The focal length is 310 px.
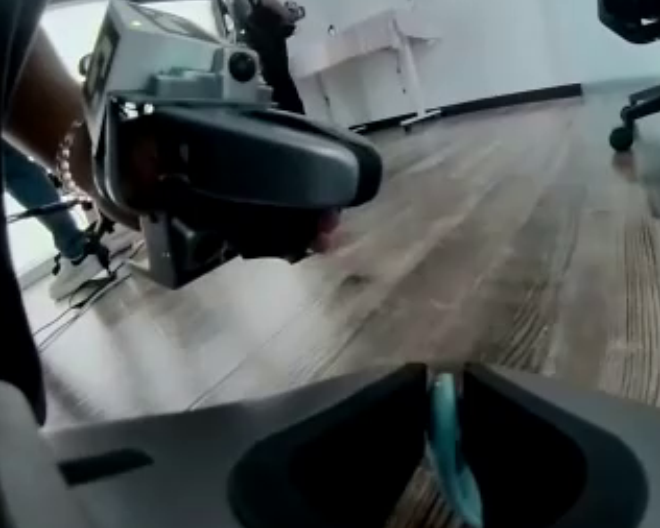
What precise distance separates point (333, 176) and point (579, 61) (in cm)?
243.5

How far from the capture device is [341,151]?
111 millimetres

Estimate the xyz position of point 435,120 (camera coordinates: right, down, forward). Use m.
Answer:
(0.797, -1.172, 2.302)

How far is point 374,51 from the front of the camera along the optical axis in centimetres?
202.1

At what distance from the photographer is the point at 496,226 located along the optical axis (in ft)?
1.43

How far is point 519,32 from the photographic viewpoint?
1.59 m

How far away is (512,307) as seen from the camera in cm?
27.4

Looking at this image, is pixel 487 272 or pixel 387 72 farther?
pixel 387 72

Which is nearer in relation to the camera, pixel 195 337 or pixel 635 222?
pixel 635 222

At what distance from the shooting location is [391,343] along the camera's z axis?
31.5cm

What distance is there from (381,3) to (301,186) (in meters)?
3.09

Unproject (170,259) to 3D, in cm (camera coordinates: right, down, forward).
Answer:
(-8.6, -0.1, 17.8)

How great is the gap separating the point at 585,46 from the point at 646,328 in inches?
91.48

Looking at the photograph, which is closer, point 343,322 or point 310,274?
point 343,322

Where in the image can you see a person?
[264,5]

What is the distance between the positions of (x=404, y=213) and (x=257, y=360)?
1.320 ft

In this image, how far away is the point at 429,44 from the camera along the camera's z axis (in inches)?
84.37

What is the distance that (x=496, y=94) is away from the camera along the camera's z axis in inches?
77.60
